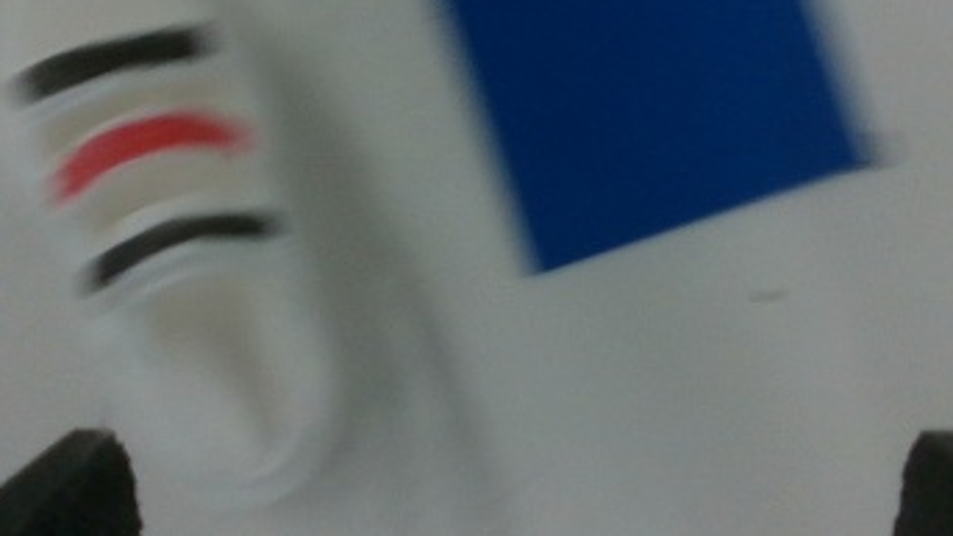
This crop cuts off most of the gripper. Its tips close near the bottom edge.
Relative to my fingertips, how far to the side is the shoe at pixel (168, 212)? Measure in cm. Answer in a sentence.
In the left-right direction, the shoe at pixel (168, 212) is displaced from the claw by 6.0 cm to the left.

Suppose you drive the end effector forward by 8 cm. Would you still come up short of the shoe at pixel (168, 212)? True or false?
True.

